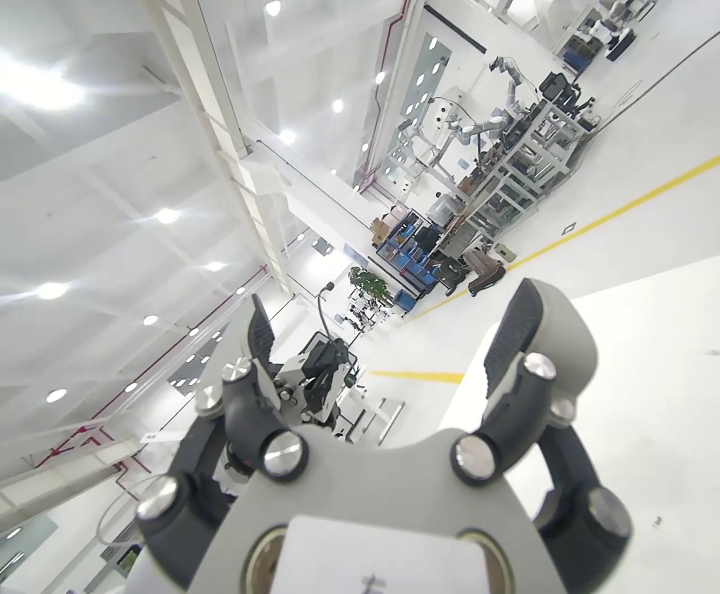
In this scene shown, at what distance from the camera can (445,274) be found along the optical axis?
4386 mm

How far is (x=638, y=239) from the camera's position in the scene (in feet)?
5.025

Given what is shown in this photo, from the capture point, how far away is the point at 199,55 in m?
2.739

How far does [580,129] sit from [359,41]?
176.89 inches

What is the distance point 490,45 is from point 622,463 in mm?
6858

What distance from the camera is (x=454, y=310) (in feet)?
11.612

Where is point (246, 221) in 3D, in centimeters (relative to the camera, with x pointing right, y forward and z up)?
(-319.8, 590.6, 134.3)

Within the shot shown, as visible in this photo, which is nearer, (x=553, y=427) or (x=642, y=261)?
(x=553, y=427)

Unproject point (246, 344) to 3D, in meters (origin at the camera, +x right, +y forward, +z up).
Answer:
(-0.055, 0.102, -0.027)

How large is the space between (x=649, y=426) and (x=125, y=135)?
524.7 cm

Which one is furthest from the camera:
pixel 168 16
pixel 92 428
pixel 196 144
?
pixel 92 428

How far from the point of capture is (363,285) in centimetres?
579.7

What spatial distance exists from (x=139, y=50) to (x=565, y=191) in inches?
221.77

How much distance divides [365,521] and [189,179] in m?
6.050

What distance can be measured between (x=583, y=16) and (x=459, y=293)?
5754 mm

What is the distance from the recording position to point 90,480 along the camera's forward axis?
15.569 ft

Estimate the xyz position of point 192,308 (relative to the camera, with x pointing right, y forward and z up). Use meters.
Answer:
(-4.784, 6.303, -0.768)

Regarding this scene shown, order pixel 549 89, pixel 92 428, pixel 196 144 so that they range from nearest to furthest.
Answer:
pixel 549 89
pixel 196 144
pixel 92 428

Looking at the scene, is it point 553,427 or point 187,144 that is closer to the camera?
point 553,427

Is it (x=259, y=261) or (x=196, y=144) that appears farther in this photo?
(x=259, y=261)

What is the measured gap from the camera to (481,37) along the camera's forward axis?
490.4 centimetres

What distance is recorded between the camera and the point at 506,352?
10.0 cm

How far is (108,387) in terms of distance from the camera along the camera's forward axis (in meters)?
5.650
